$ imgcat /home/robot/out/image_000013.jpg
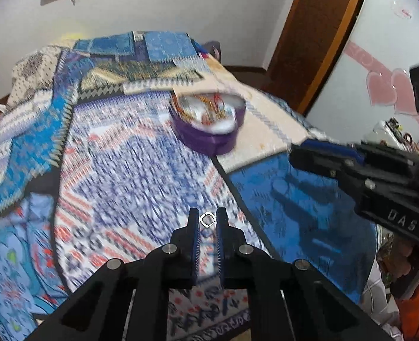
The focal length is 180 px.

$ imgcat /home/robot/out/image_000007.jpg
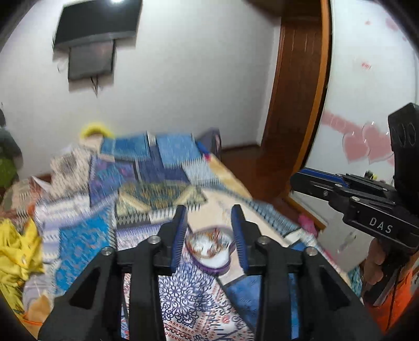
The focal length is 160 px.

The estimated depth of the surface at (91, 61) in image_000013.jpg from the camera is 397 millimeters.
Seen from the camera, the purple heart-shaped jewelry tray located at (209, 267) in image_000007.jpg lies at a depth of 236 millimeters.
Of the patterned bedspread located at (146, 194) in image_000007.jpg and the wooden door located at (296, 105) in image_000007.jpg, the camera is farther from the wooden door.
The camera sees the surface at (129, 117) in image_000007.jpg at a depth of 1251 millimeters.
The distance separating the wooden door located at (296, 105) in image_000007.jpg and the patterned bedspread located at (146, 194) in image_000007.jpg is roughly 1908 millimeters.
